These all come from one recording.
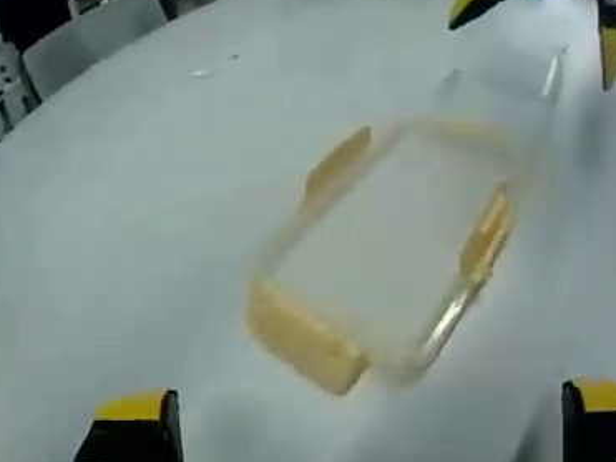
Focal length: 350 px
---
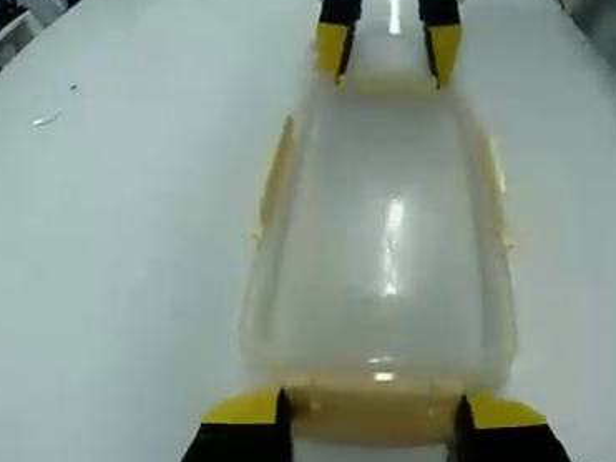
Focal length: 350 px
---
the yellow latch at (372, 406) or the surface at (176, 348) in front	the yellow latch at (372, 406)
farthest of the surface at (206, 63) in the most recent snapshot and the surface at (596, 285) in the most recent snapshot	the surface at (206, 63) in the most recent snapshot
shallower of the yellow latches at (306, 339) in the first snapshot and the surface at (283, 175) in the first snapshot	the yellow latches at (306, 339) in the first snapshot
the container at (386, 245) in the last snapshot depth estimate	143mm
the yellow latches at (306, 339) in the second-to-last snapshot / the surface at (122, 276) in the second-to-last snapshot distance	143mm
